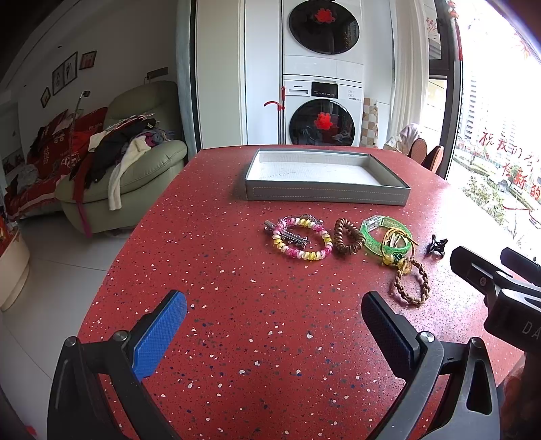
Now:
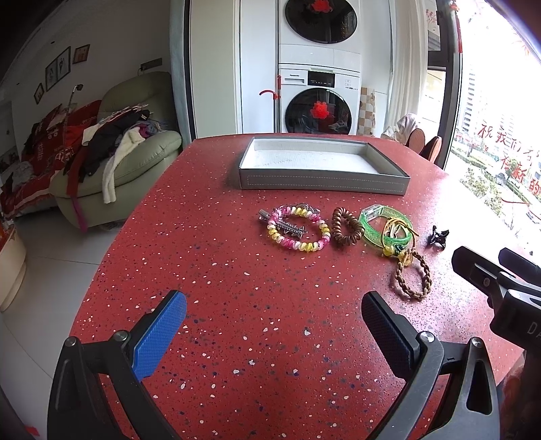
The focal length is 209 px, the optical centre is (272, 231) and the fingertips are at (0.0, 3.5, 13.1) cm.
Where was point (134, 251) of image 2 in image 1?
[143, 258]
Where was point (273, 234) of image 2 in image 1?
[278, 243]
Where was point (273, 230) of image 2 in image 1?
[278, 240]
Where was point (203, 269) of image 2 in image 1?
[211, 276]
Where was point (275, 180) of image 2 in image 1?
[280, 192]
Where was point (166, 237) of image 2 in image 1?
[175, 244]
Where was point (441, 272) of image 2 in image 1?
[440, 280]
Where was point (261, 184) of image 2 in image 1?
[266, 196]
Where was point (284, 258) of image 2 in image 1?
[289, 267]
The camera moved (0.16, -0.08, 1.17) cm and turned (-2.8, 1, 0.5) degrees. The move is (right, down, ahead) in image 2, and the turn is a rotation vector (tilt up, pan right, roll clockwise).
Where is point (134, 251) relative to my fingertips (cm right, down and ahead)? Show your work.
Same point in image 1: (143, 258)
Lens distortion: too large to triangulate
Depth by eye ≈ 21.8 cm
Right of the camera ≈ -17.3 cm
Down from the camera ≈ 2.5 cm
Offset = (right, down, depth) − fingertips = (-17.3, 2.5, 21.8) − (0.0, 3.5, 13.1) = (-17.3, -1.0, 8.7) cm
Would the fingertips close on that exact spot? no
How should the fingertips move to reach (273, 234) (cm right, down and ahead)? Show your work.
Same point in image 1: (278, 243)
Lens distortion: small
With the camera's turn undone = (278, 243) rotated by (2.8, -1, -0.5) degrees = (274, 233)
Parallax in x = 274 − 273 = 1 px, too small to triangulate
Depth by eye ≈ 22.9 cm
Right of the camera = (x − centre x) × depth ÷ focal length = (273 − 272) × 22.9 ÷ 209 = 0.1 cm
Down from the camera = (y − centre y) × depth ÷ focal length = (234 − 231) × 22.9 ÷ 209 = 0.3 cm
Offset = (right, down, depth) − fingertips = (0.1, 0.3, 22.9) − (0.0, 3.5, 13.1) = (0.1, -3.2, 9.8) cm
Would the fingertips close on that exact spot? no
